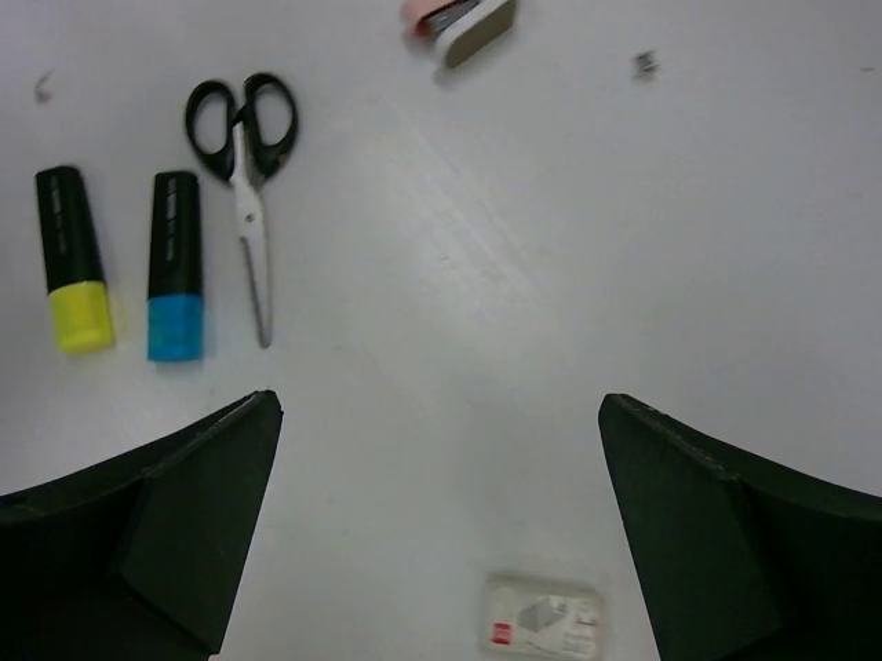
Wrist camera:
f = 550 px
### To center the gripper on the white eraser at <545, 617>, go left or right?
Right

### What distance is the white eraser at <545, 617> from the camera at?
9.7 inches

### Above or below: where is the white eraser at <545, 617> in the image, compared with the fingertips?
Below

